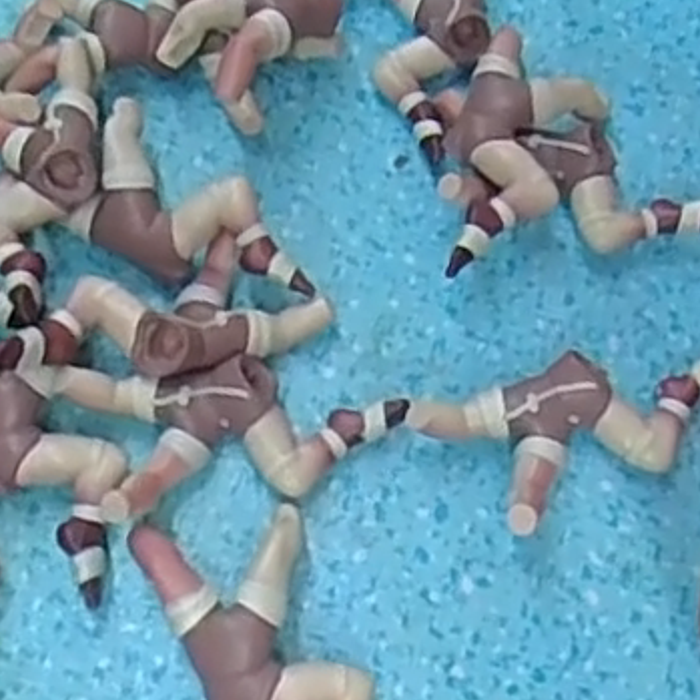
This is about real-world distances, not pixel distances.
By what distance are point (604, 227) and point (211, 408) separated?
8.1 centimetres

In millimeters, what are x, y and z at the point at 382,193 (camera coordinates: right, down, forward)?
(7, -32, 240)

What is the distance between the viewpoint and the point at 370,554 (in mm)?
212

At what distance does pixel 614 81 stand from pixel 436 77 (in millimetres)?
38

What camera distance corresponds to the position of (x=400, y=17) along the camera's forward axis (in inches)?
10.02

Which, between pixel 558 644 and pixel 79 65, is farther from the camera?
pixel 79 65

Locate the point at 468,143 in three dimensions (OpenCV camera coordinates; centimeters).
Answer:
(2.3, -4.0, 22.6)

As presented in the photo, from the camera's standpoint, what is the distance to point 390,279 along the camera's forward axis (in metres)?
0.233

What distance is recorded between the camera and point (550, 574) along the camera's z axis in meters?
0.211

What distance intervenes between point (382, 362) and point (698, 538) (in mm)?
66

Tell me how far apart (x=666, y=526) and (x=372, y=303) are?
0.224 ft

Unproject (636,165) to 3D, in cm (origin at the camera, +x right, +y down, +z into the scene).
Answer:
(5.9, -3.8, 23.9)

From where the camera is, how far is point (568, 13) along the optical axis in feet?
0.830

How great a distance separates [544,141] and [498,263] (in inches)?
1.02

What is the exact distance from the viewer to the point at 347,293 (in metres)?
0.232

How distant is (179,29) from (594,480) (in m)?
0.119

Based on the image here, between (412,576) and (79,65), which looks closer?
(412,576)

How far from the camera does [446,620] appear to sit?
208 mm

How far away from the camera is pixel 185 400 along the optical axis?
8.31 inches

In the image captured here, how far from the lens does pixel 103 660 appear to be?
8.08 inches
